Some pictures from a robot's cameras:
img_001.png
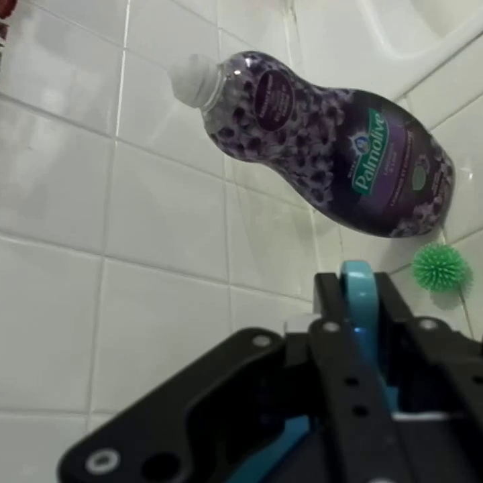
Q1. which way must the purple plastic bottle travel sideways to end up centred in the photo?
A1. left

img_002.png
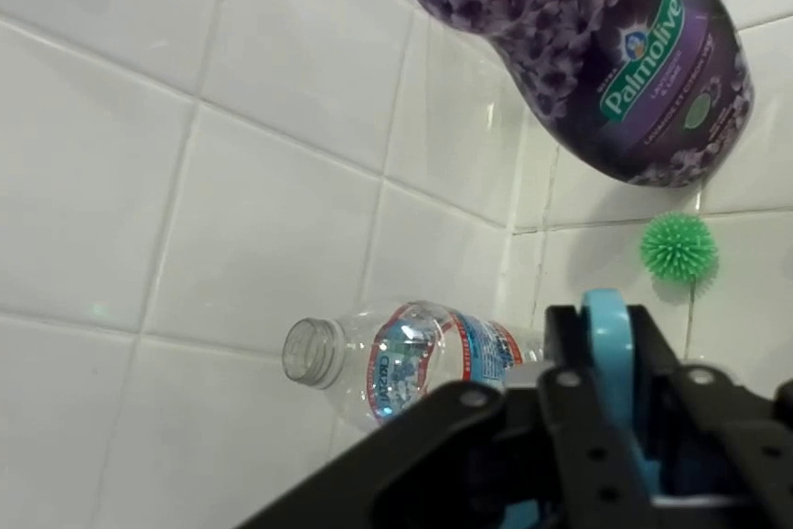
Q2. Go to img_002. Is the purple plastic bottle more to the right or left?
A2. right

